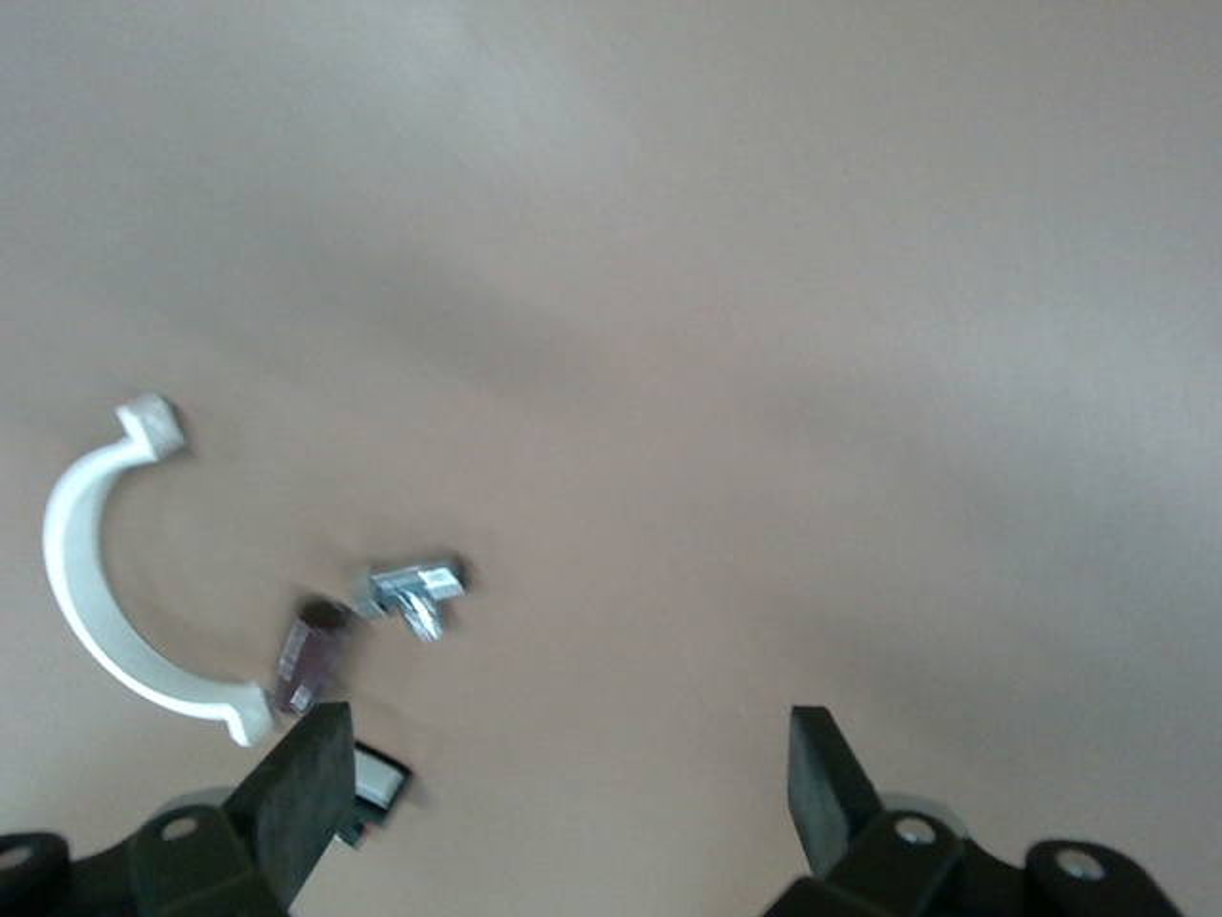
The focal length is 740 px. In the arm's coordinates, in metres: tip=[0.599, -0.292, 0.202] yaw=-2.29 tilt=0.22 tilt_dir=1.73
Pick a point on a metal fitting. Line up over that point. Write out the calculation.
Metal fitting: pixel (413, 591)
Where the gripper would land: (655, 485)
Gap right in the picture ≈ -0.124 m
Gap up in the picture ≈ -0.054 m
Picture right, in the arm's axes = (cos(yaw), sin(yaw)) = (cos(-2.29), sin(-2.29)) = (-0.659, -0.752)
Picture up, in the arm's axes = (-sin(yaw), cos(yaw)) = (0.752, -0.659)
Move = gap right × picture right + gap up × picture up = -0.124 × (-0.659, -0.752) + (-0.054) × (0.752, -0.659) = (0.041, 0.129) m
Goal = tip + move = (0.599, -0.292) + (0.041, 0.129) = (0.640, -0.163) m
Distance to move = √(0.041² + 0.129²) = 0.135 m
Lined up before the move (within 0.02 m)? 0.135 ≥ 0.02, so no
